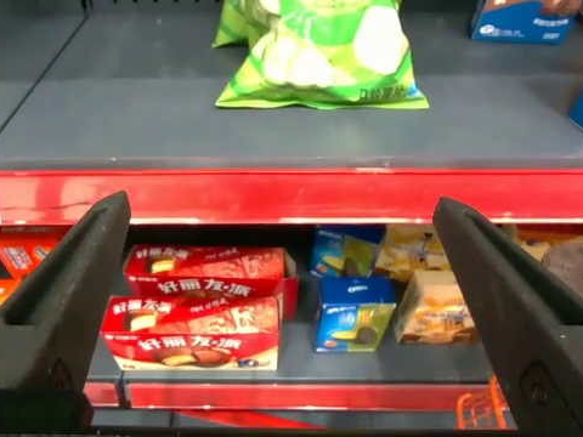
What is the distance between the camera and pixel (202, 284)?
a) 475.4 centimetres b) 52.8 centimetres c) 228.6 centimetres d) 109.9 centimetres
b)
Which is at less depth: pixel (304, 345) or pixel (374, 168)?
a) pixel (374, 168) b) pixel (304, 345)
a)
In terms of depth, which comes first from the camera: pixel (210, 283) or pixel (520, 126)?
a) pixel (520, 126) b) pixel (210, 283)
a)
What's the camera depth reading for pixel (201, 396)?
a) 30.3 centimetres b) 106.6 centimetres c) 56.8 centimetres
c)
